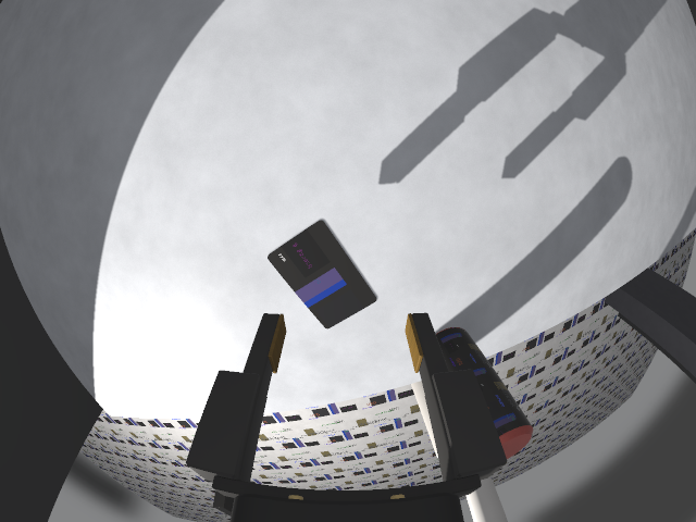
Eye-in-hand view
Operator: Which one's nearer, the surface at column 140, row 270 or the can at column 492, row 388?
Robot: I'd say the can at column 492, row 388.
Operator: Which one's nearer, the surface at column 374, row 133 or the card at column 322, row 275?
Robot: I'd say the surface at column 374, row 133.
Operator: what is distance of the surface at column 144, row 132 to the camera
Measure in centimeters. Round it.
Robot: About 16 cm.
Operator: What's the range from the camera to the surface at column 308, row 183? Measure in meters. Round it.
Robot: I'd say 0.19 m.
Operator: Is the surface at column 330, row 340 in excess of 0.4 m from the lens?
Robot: No
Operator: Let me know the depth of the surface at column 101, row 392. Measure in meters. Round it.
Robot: Somewhere near 0.26 m.
